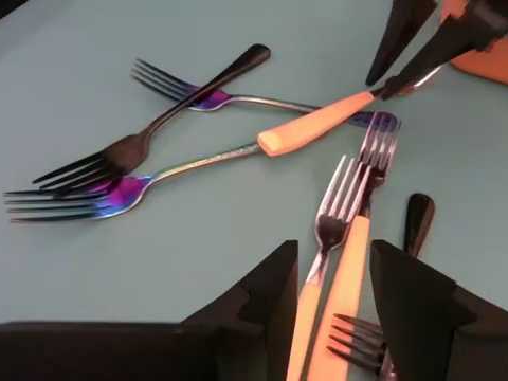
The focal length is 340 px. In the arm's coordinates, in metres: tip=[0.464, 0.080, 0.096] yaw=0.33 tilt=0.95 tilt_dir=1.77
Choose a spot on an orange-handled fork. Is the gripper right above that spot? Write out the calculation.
Orange-handled fork: at (314, 125)
Going straight down, the gripper lands at: (289, 325)
Offset right in the image ~ 0.013 m
Offset up in the image ~ 0.138 m
Image right, in the arm's axes = (cos(yaw), sin(yaw)) = (cos(0.33), sin(0.33)) = (0.946, 0.324)
Image up, in the arm's axes = (-sin(yaw), cos(yaw)) = (-0.324, 0.946)
Move = offset right * image right + offset up * image up = 0.013 * (0.946, 0.324) + 0.138 * (-0.324, 0.946) = (-0.032, 0.135) m
Target = tip + move = (0.464, 0.080) + (-0.032, 0.135) = (0.432, 0.215) m
Distance to move = sqrt((-0.032)**2 + 0.135**2) = 0.139 m
Lined up (within 0.02 m)? 0.139 >= 0.02, so no
